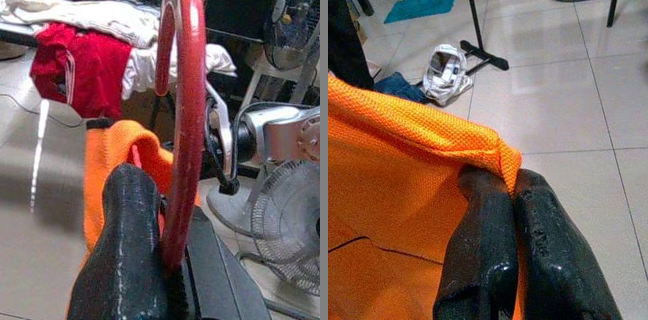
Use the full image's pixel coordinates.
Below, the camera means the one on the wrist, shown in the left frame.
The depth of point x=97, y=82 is 84.3 cm.
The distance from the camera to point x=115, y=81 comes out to 86.6 cm.
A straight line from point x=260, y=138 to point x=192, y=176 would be 34.9 cm long.
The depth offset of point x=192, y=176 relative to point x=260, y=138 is -33.4 cm.
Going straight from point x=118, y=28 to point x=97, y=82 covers 14.9 cm.
